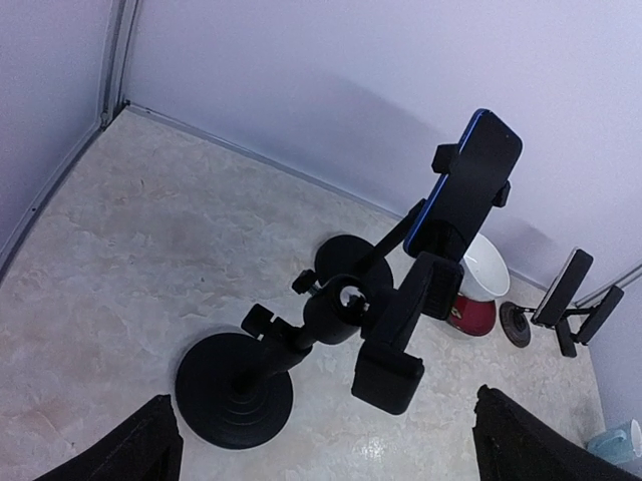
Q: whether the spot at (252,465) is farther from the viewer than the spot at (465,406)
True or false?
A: false
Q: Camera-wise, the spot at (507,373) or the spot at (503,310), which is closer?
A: I'd say the spot at (507,373).
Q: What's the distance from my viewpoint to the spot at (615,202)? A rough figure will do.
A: Looks like 53 centimetres.
